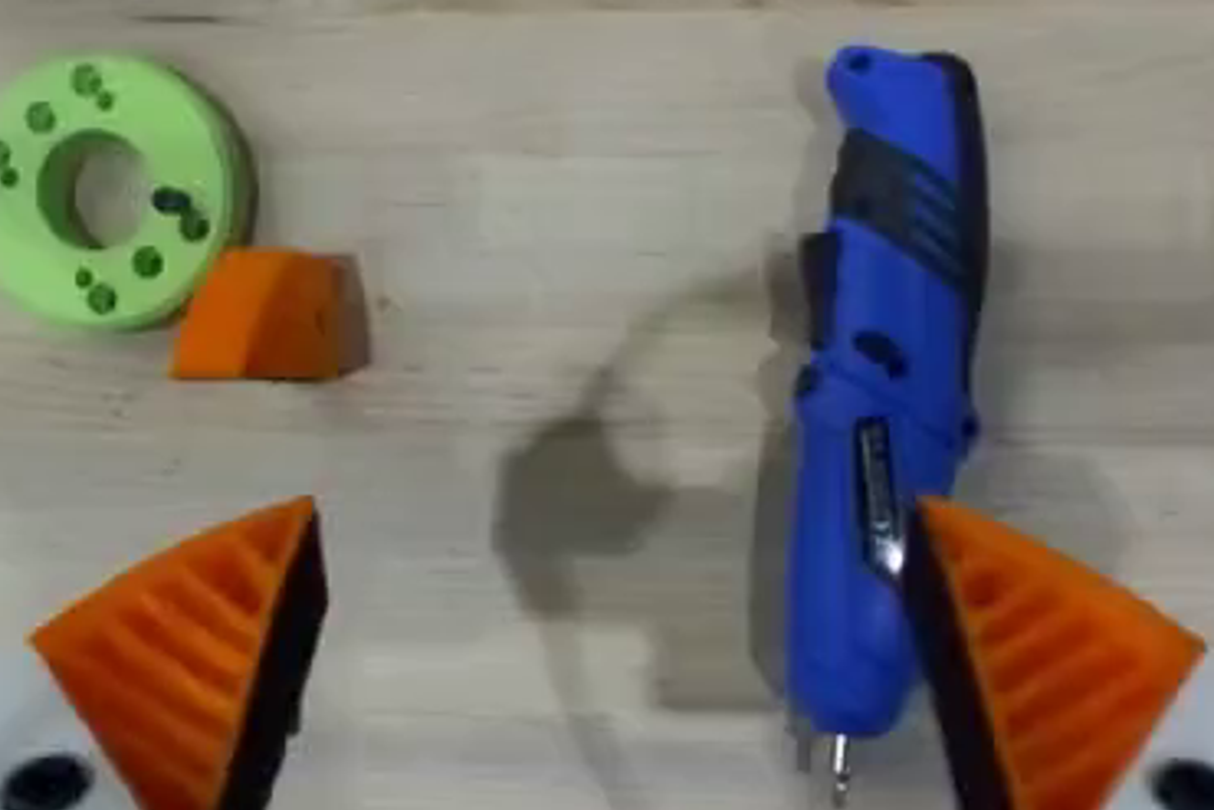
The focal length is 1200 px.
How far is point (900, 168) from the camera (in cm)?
34.4
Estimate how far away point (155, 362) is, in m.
0.405
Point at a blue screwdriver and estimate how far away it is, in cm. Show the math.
Location: (897, 254)
Edges: (861, 737), (908, 57)
Size in pixels = sqrt((908 - 861)**2 + (737 - 57)**2) = 682 px
Real size ~ 19.8 cm
Depth = focal length * real size / size in pixels = 1200 * 19.8 / 682 = 34.8 cm
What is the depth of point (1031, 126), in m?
0.375
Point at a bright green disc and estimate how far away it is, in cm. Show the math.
Location: (83, 103)
Edges: (14, 297), (190, 85)
Size in pixels = sqrt((190 - 14)**2 + (297 - 85)**2) = 276 px
Real size ~ 8.9 cm
Depth = focal length * real size / size in pixels = 1200 * 8.9 / 276 = 38.7 cm
